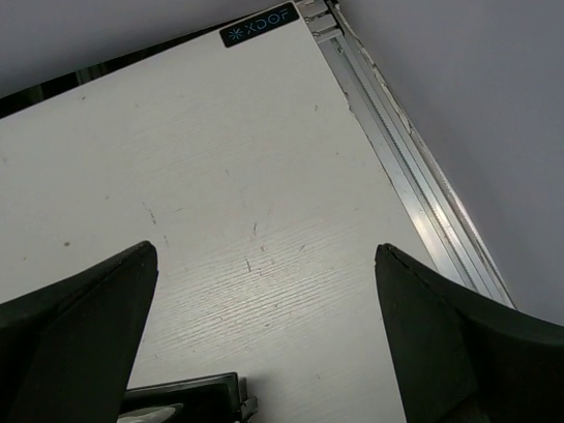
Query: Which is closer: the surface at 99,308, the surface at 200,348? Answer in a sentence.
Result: The surface at 99,308 is nearer the lens.
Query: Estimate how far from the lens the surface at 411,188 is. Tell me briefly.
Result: About 48.2 cm from the camera.
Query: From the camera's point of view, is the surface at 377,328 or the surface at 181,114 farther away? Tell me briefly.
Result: The surface at 181,114.
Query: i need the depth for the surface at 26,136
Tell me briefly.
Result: 55.1 cm, roughly.
